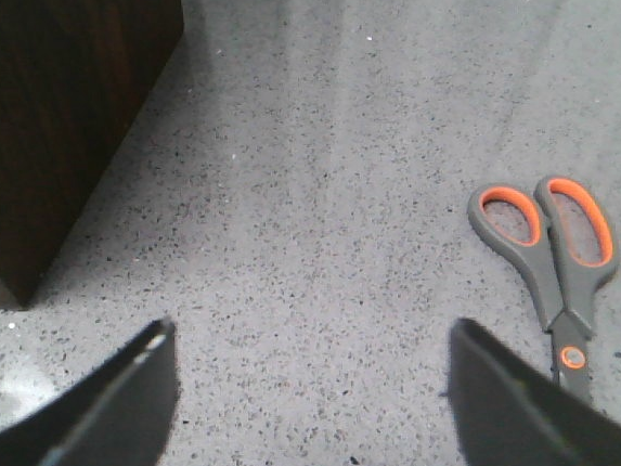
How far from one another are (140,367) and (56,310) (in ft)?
0.633

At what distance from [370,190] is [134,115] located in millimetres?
162

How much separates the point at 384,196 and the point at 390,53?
6.01 inches

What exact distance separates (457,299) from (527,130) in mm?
152

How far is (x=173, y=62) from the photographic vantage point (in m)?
0.391

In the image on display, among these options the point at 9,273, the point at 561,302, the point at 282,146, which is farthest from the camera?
the point at 282,146

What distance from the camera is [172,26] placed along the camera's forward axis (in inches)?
15.39

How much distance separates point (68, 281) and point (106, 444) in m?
0.212

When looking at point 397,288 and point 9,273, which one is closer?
point 9,273

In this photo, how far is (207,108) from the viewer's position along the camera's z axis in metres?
0.361

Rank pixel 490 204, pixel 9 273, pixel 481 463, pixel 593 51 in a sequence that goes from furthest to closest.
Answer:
pixel 593 51 > pixel 490 204 > pixel 9 273 > pixel 481 463

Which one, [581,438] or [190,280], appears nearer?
[581,438]

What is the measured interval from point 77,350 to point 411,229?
182mm

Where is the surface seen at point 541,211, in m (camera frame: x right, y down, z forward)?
(0.131, -0.012, 0.301)

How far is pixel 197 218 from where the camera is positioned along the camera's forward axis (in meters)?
0.301

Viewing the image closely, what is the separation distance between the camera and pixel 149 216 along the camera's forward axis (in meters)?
0.301

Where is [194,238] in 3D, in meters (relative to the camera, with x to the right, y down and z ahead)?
(-0.064, 0.003, 0.293)

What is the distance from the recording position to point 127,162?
1.069 feet

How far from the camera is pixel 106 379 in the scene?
8.8 centimetres

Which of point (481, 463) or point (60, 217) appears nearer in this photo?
point (481, 463)

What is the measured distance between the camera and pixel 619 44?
43.1 cm

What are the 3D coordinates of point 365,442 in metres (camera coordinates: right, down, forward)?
(0.024, 0.089, 0.231)

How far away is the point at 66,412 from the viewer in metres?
0.080
